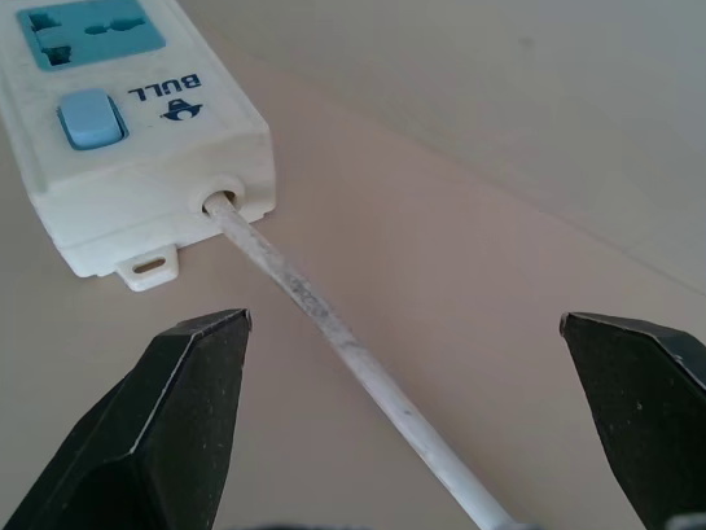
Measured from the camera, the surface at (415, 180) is 0.22 m away.
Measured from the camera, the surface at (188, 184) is 0.15 m away.
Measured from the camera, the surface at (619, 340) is 0.08 m away.
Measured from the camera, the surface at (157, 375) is 0.07 m away.
